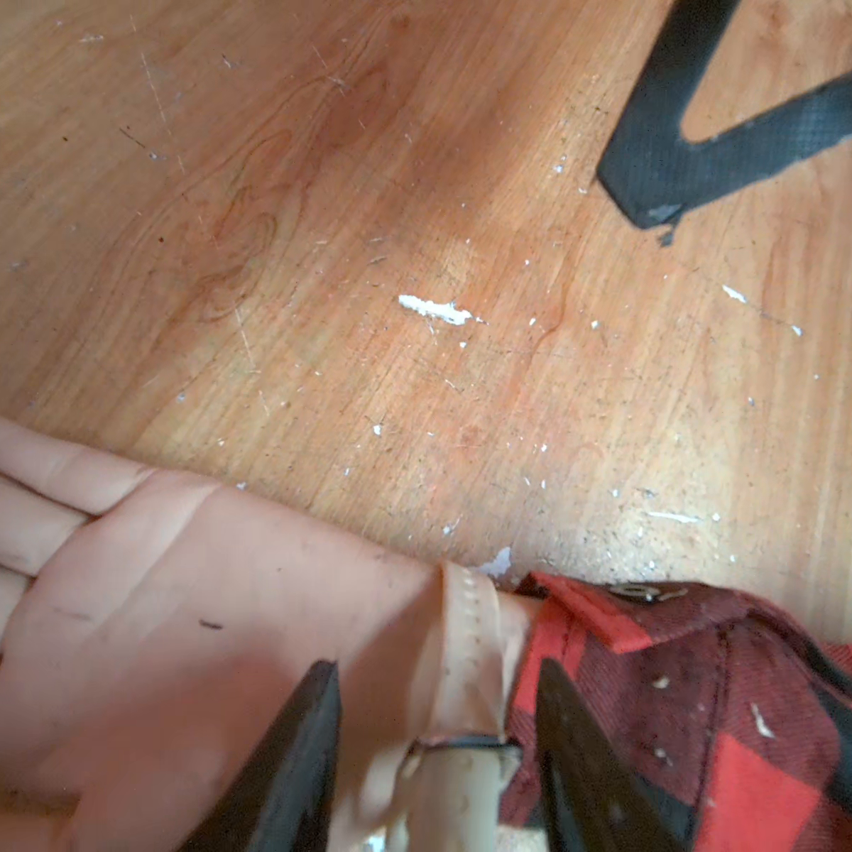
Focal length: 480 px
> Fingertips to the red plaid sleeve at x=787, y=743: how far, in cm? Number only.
7.6
